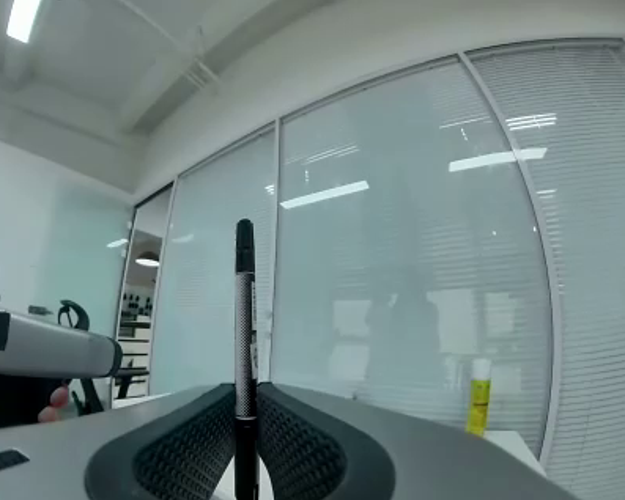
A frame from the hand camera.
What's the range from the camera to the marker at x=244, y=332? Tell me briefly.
Close to 10 cm.
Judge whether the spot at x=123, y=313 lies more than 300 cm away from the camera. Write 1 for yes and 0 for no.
0
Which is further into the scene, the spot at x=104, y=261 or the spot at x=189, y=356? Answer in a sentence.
The spot at x=104, y=261 is further.
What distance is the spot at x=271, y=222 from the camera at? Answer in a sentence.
I'd estimate 122 cm.
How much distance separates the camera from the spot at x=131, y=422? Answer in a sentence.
The depth is 5 cm.
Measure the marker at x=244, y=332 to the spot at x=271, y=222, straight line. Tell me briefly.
roughly 115 cm
